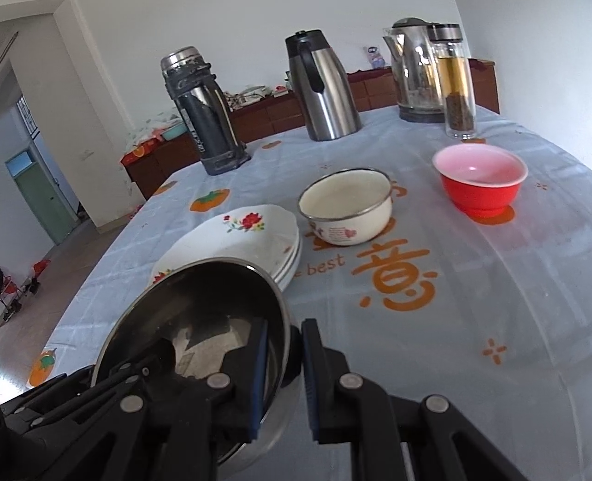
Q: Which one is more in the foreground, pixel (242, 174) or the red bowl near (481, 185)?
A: The red bowl near (481, 185)
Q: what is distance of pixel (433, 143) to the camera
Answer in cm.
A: 45 cm
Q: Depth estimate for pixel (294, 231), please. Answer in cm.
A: 28 cm
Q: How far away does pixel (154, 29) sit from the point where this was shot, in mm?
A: 2000 mm
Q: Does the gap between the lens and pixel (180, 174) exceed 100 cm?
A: No
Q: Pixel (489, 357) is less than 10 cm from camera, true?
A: No
